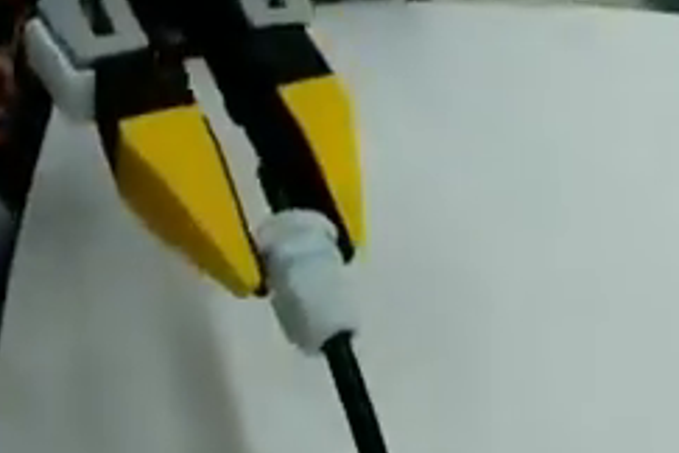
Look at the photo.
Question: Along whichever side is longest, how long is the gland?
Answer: roughly 3.1 centimetres

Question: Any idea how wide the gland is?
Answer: roughly 1.9 centimetres

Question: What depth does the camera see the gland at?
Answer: roughly 12.8 centimetres

